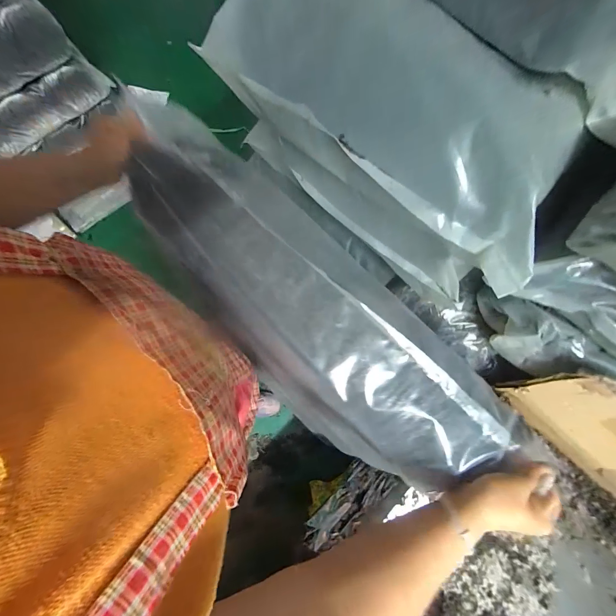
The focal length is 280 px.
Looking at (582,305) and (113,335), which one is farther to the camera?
(582,305)

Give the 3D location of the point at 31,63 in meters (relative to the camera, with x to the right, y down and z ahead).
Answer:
(-1.011, -0.894, 1.012)

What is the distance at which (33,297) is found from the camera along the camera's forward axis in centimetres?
16.7

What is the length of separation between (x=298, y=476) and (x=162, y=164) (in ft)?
3.82

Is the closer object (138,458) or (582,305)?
(138,458)

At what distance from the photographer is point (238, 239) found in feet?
1.35

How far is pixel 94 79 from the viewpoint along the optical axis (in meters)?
1.18

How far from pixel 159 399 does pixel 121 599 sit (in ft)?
0.33

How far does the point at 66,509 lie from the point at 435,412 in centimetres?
36.2

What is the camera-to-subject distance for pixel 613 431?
0.48 metres

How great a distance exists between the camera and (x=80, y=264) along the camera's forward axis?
0.674 ft

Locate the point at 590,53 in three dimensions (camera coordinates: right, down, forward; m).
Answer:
(0.279, -0.251, 0.274)

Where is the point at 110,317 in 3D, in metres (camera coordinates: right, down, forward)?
(-0.142, 0.007, 0.200)

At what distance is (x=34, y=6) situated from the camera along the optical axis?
3.056 feet

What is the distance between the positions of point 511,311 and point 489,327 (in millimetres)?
56

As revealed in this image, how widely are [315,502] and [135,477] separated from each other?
109.4cm

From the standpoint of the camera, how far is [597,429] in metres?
0.50

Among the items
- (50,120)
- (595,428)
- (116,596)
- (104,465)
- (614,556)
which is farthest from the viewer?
(50,120)

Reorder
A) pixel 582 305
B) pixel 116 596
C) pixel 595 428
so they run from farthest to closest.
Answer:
pixel 595 428
pixel 582 305
pixel 116 596

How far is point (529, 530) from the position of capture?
0.31 m

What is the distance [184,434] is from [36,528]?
0.08m

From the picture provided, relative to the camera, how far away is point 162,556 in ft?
0.51

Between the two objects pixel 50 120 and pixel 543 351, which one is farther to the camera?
pixel 50 120
